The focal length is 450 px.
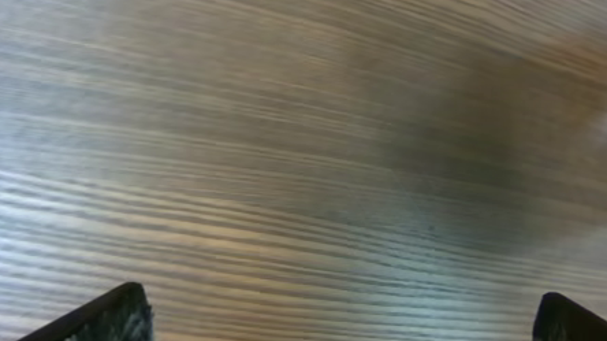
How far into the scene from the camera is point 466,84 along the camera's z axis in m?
0.234

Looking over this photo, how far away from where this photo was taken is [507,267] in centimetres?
29.8

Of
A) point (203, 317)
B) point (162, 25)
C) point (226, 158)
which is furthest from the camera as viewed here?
point (203, 317)

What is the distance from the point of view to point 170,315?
262 millimetres

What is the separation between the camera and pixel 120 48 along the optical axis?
0.652ft

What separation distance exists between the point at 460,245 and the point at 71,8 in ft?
0.807

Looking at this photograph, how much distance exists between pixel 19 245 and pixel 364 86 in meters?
0.185

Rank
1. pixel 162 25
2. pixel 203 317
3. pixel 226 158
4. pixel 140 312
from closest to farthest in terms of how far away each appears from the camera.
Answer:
pixel 140 312
pixel 162 25
pixel 226 158
pixel 203 317

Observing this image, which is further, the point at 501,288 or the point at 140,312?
the point at 501,288

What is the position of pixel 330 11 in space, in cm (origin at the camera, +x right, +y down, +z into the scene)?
(1.3, -7.5, 20.6)

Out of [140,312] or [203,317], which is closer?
[140,312]

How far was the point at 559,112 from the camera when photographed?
0.831ft

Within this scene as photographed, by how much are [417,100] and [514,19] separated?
6.8 centimetres

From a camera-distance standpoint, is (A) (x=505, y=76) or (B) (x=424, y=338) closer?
(A) (x=505, y=76)

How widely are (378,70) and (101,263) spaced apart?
17.3 centimetres

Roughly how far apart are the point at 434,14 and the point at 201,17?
0.369 ft

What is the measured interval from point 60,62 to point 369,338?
0.790 ft

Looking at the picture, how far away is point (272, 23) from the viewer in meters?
0.205

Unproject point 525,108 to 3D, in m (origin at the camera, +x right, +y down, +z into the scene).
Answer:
(0.131, -0.036, 0.247)

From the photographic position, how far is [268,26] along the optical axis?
8.07 inches

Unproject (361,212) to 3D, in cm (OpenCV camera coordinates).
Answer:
(3.4, 2.4, 25.7)

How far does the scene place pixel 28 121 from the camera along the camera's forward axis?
20.5 cm

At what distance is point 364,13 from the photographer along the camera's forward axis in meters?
0.209
